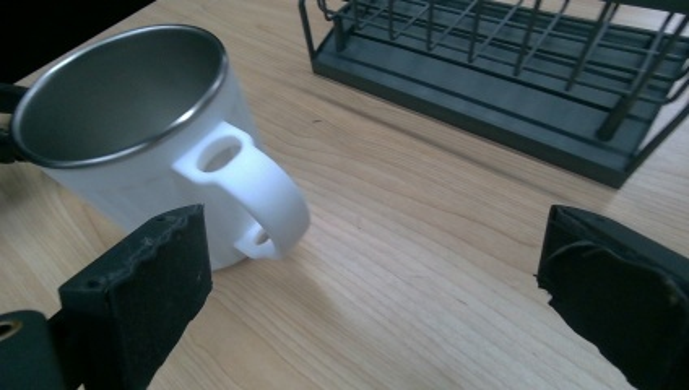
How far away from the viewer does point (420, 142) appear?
0.24m

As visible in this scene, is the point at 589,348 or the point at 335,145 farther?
the point at 335,145

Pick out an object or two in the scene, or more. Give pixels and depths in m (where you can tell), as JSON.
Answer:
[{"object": "basket", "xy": [488, 90], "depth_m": 0.229}, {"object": "mug", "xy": [138, 129]}]

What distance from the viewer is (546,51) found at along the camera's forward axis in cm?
22.5

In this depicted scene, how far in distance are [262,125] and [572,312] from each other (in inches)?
9.17

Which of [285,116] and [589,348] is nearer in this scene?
[589,348]

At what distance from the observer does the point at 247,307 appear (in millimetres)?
187

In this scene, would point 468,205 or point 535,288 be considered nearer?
point 535,288

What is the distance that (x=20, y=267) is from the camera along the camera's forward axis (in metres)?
0.22

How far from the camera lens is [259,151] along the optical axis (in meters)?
0.13

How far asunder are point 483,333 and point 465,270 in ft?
0.10

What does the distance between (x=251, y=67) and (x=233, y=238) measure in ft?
0.64

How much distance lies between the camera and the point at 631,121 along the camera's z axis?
19.5 cm

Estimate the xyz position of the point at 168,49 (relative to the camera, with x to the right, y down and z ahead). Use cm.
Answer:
(-8.5, -7.0, 16.9)

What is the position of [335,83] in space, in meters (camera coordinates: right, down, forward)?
(-0.007, -0.089, 0.282)

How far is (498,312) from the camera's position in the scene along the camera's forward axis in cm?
16.9

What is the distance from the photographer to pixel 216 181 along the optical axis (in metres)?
0.12

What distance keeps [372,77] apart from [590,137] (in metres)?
0.14
